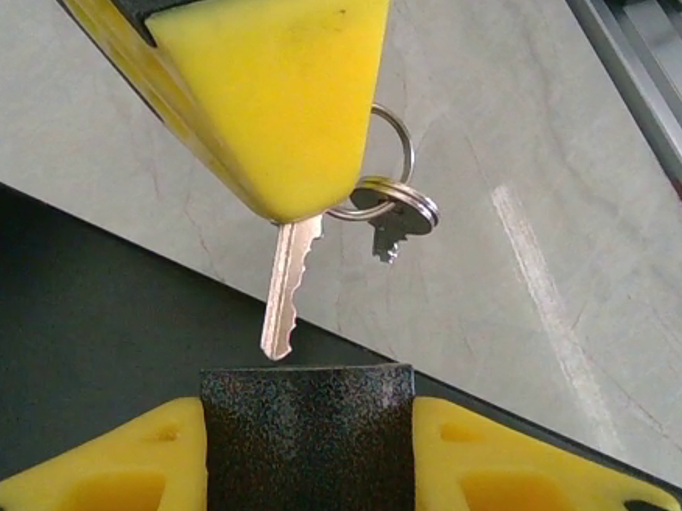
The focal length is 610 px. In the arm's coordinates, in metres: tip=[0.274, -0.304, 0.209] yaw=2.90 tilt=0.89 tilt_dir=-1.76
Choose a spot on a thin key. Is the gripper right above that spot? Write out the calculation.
Thin key: pixel (296, 237)
Where the gripper would land: (312, 439)
Error right in the picture ~ -0.002 m
Error up in the picture ~ 0.029 m
Picture right, in the arm's axes = (cos(yaw), sin(yaw)) = (cos(2.90), sin(2.90)) = (-0.971, 0.239)
Picture up, in the arm's axes = (-sin(yaw), cos(yaw)) = (-0.239, -0.971)
Move = error right * picture right + error up * picture up = -0.002 * (-0.971, 0.239) + 0.029 * (-0.239, -0.971) = (-0.005, -0.029) m
New position = tip + move = (0.274, -0.304) + (-0.005, -0.029) = (0.269, -0.333) m
Length of the move = sqrt((-0.005)**2 + (-0.029)**2) = 0.029 m
Lined up (within 0.02 m)? 0.029 >= 0.02, so no
